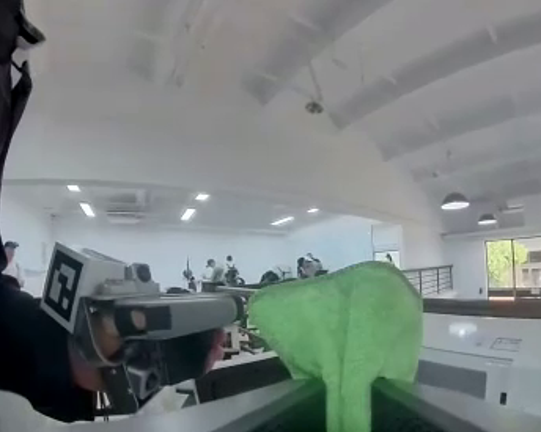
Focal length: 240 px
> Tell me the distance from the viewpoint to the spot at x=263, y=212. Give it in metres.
5.008 metres
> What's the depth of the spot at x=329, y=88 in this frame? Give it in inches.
121.4 inches
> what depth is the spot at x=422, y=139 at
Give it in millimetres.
3584 millimetres
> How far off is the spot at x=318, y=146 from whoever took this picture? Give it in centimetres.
365.9 centimetres
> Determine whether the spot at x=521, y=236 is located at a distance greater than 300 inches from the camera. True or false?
false
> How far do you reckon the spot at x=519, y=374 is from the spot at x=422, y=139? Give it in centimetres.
440.1 centimetres
